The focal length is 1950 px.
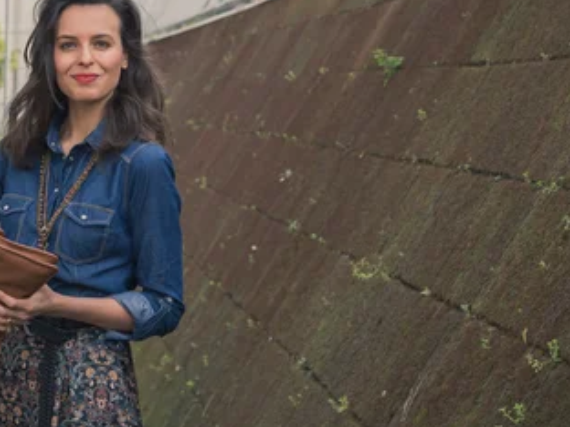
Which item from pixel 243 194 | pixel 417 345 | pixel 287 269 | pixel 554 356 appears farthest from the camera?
pixel 243 194

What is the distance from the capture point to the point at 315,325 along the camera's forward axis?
5.85 metres

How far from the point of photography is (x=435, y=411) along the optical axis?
4.38 meters

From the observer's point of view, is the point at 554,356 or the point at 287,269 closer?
the point at 554,356

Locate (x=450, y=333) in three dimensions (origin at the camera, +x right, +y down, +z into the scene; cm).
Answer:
(39, 28, 457)

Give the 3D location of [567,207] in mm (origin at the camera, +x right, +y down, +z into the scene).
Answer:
(620, -14, 4311)

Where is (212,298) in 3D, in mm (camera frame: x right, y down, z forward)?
(-294, 347, 7977)

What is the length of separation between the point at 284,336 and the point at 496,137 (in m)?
1.31

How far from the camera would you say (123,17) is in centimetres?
443

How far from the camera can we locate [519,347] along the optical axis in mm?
4099

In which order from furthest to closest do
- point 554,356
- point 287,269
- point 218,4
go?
point 218,4 > point 287,269 > point 554,356

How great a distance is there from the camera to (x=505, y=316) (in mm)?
4282

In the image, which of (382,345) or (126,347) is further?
(382,345)

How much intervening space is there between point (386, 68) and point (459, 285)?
2242mm

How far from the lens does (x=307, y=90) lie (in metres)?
8.31

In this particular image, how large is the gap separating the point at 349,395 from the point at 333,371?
273mm

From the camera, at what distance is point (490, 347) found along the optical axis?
4263 mm

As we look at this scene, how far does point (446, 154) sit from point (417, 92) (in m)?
0.84

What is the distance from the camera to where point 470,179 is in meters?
5.14

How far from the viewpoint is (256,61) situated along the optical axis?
10.6 meters

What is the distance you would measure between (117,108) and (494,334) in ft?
3.19

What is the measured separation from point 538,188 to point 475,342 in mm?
439

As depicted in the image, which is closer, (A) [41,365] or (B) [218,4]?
(A) [41,365]
